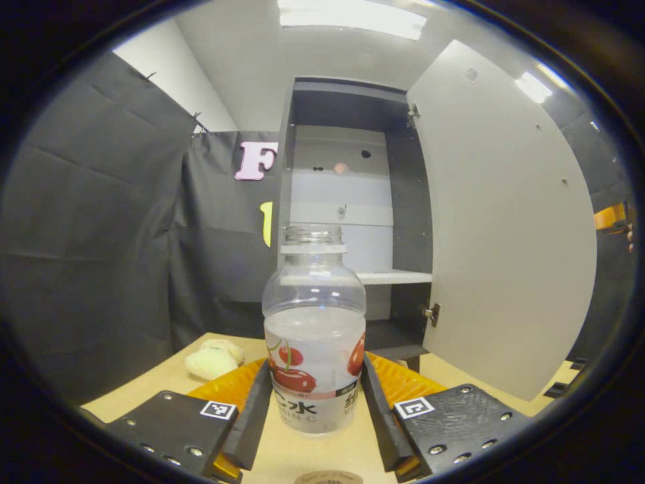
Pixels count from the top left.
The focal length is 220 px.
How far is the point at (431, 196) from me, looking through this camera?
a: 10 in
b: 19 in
b
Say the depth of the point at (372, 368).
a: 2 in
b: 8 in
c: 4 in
c
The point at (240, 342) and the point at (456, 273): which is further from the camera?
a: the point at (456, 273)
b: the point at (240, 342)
b
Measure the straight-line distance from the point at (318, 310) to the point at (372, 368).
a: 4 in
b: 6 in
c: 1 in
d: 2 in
d
